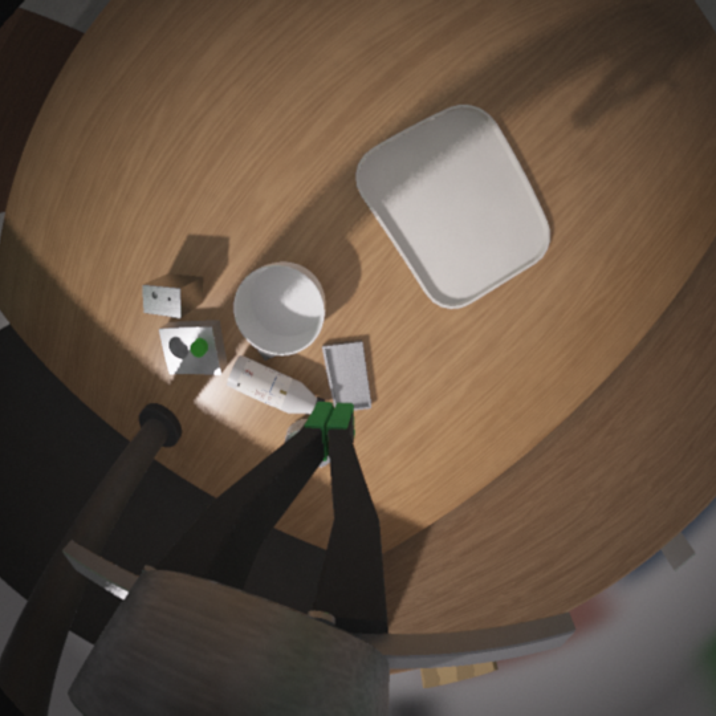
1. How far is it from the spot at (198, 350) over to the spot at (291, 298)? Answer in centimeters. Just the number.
15
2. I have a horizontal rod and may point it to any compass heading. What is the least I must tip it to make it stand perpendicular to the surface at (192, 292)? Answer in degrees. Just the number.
0
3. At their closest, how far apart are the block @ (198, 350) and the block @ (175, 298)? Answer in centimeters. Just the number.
3
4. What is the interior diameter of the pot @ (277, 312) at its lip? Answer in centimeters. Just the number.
11
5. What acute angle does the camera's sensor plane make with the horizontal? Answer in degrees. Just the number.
26
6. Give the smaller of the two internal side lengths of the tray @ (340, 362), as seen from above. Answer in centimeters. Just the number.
5
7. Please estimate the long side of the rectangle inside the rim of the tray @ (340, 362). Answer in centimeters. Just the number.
10
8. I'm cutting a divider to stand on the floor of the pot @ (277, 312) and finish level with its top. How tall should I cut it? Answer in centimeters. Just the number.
5
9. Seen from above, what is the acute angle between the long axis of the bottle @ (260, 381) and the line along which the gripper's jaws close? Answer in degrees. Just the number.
30
